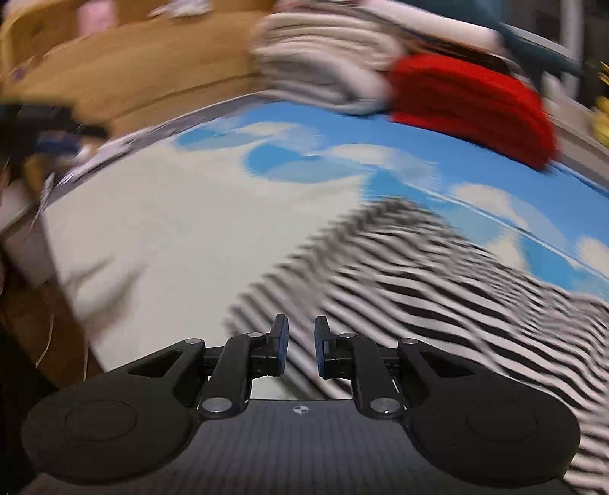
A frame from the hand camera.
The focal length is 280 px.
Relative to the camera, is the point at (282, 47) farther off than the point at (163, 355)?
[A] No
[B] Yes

[B] Yes

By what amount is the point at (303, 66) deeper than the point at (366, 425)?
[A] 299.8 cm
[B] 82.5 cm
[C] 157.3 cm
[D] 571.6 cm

[B] 82.5 cm

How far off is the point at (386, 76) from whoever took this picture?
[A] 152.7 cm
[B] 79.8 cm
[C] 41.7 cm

[B] 79.8 cm

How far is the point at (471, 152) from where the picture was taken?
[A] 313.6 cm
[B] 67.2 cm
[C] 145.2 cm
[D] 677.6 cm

[B] 67.2 cm

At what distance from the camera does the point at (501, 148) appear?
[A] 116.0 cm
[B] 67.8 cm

[B] 67.8 cm

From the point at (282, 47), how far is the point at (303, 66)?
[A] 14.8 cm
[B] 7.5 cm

[A] 14.8 cm

